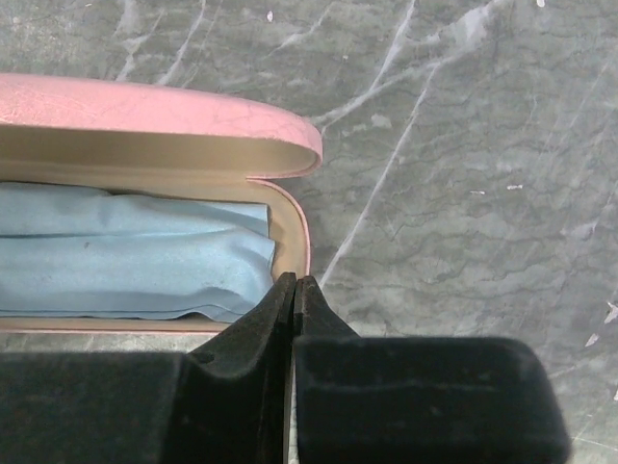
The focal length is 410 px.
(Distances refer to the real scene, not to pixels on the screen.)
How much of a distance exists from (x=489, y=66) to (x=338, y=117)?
0.069 m

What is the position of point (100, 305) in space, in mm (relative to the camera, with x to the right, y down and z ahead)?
(-82, 29, 161)

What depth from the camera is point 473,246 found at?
0.599 feet

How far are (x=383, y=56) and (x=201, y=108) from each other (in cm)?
10.0

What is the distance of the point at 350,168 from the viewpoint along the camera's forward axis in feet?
0.576

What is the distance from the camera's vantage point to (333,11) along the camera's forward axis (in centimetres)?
16.7

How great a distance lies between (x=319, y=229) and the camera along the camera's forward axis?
17.8 cm

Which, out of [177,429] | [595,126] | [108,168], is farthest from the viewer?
[595,126]

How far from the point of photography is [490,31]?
0.562 feet

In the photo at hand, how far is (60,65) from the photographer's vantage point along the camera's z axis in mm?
165

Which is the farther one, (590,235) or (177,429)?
(590,235)

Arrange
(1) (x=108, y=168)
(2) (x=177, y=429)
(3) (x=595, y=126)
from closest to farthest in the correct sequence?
(2) (x=177, y=429), (1) (x=108, y=168), (3) (x=595, y=126)

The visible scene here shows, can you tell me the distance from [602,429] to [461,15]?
0.679 ft

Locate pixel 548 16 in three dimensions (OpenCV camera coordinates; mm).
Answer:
(102, -92, 172)

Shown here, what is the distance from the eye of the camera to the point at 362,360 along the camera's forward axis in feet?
0.116

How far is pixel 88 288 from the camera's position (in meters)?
0.159

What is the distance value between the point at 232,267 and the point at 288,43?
0.094m

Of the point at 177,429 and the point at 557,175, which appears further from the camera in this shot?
the point at 557,175

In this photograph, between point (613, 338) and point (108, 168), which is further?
point (613, 338)

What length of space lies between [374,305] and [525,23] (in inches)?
5.43

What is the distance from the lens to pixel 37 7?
6.37 inches

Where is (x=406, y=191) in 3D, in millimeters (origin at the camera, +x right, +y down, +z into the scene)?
(42, -17, 178)

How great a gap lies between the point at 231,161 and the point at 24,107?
0.217ft
